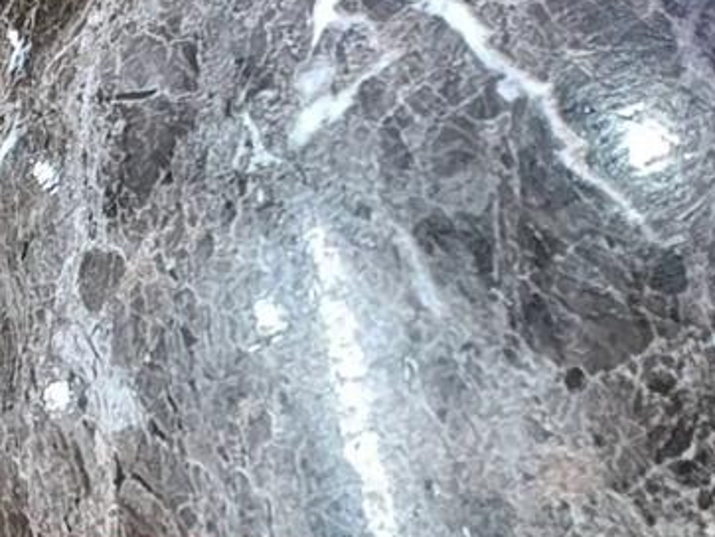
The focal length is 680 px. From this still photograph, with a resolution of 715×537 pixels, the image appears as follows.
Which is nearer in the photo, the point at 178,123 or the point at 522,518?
the point at 522,518

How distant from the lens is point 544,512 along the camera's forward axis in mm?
91

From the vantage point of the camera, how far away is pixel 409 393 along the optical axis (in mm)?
106

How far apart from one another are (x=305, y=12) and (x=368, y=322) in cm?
7.3

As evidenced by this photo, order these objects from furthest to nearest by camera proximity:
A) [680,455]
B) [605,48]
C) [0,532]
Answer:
[0,532], [605,48], [680,455]

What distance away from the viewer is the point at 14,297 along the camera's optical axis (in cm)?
16.9

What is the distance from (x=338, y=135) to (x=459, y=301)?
4.2cm

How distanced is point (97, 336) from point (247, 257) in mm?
45

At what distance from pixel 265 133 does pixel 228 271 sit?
0.03 meters

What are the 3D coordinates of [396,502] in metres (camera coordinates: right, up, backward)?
(0.006, -0.037, -0.102)

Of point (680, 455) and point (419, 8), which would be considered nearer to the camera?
point (680, 455)

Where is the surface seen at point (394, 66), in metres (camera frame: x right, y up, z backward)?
(0.007, 0.039, -0.126)

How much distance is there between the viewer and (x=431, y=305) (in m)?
0.11

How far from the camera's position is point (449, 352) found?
10.5 cm

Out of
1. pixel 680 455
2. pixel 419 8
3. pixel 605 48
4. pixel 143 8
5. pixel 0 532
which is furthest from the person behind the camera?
pixel 143 8

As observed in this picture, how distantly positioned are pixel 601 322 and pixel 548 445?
1.9 cm

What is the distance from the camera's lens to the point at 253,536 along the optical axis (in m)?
0.11

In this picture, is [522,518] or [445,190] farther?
[445,190]

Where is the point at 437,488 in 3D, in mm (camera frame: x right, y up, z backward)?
(12, -34, -99)

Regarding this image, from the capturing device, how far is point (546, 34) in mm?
112

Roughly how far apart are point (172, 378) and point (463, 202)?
0.07 m

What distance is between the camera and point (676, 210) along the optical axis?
93 millimetres

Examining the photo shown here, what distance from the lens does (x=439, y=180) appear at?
0.374ft
